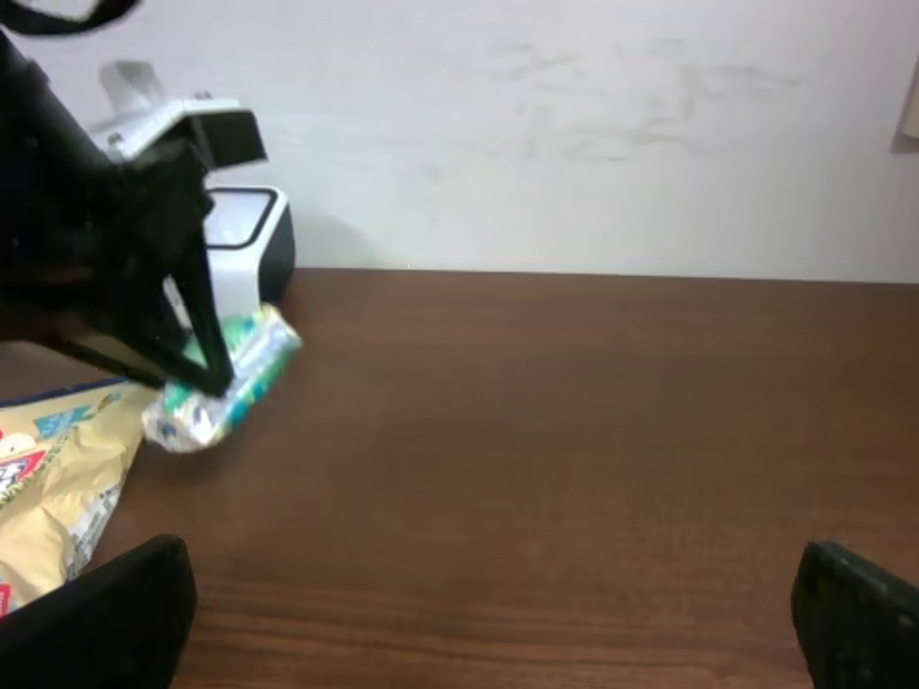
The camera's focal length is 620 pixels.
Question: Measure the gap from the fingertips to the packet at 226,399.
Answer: 223 mm

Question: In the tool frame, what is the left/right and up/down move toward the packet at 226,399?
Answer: 121 mm left; 70 mm down

